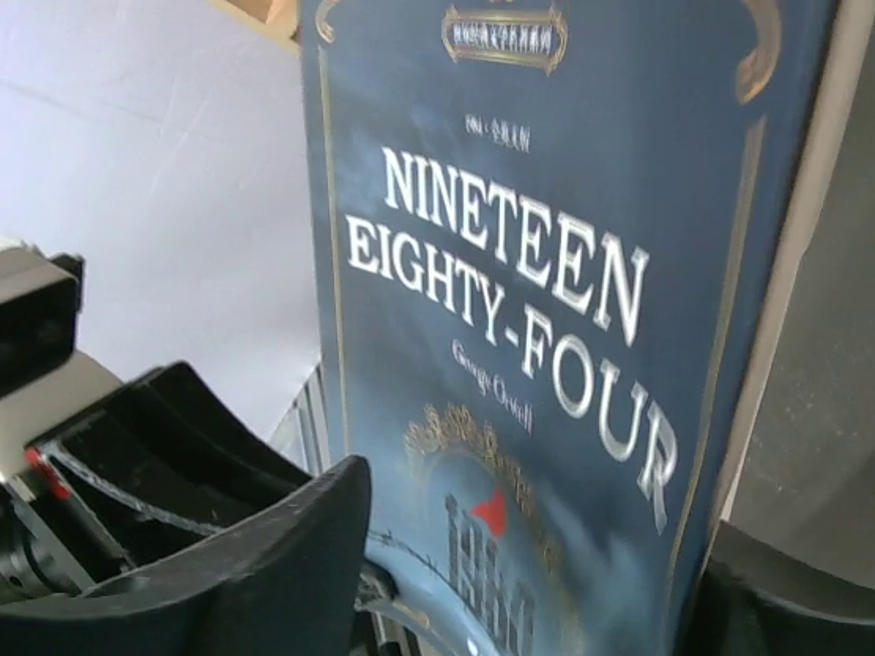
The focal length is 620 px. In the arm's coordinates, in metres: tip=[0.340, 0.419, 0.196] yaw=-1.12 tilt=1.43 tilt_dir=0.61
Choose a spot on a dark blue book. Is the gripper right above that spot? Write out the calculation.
Dark blue book: at (552, 350)
Going straight down, the gripper lands at: (803, 567)
Gap right in the image ≈ 0.046 m, after correcting for the viewing angle (in raw pixels, the point is left of the landing spot)
Gap up in the image ≈ 0.001 m
Image right, in the arm's axes = (cos(yaw), sin(yaw)) = (cos(-1.12), sin(-1.12)) = (0.436, -0.900)
Image up, in the arm's axes = (-sin(yaw), cos(yaw)) = (0.900, 0.436)
Move = gap right * image right + gap up * image up = 0.046 * (0.436, -0.900) + 0.001 * (0.900, 0.436) = (0.021, -0.041) m
Target = tip + move = (0.340, 0.419) + (0.021, -0.041) = (0.361, 0.378) m
Length of the move = sqrt(0.021^2 + (-0.041)^2) = 0.046 m
Lined up (within 0.02 m)? 0.046 >= 0.02, so no
